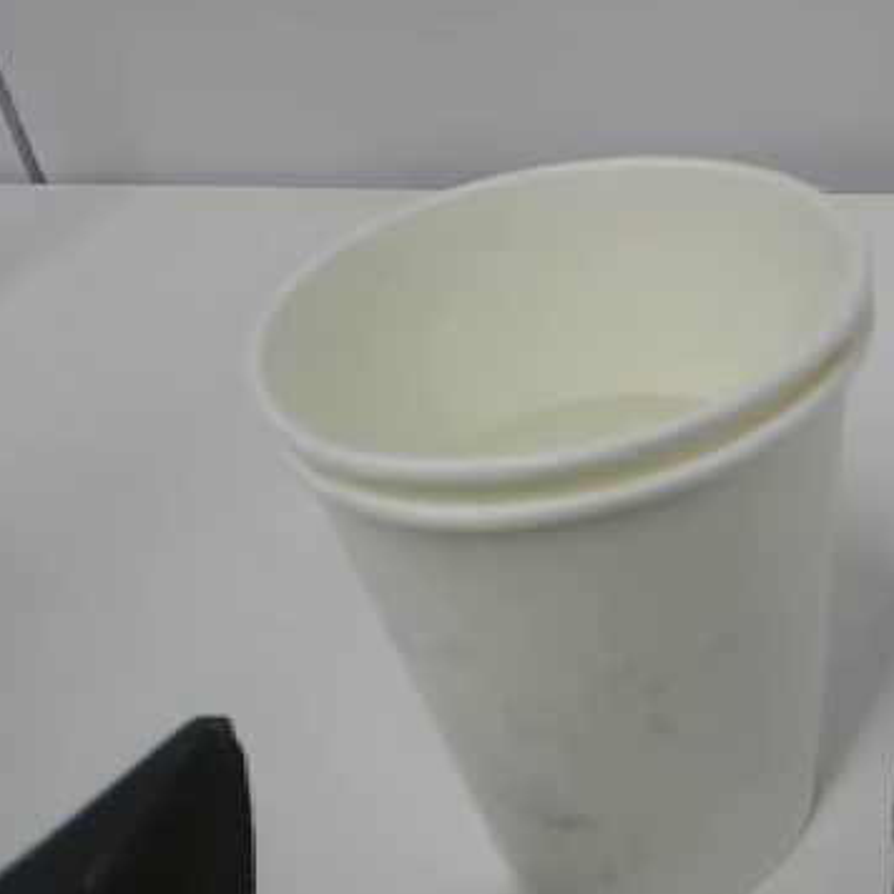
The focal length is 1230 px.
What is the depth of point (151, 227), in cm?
42.8
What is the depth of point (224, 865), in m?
0.111
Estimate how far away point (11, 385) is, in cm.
34.9
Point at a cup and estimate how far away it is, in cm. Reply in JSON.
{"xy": [591, 624], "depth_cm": 13.0}
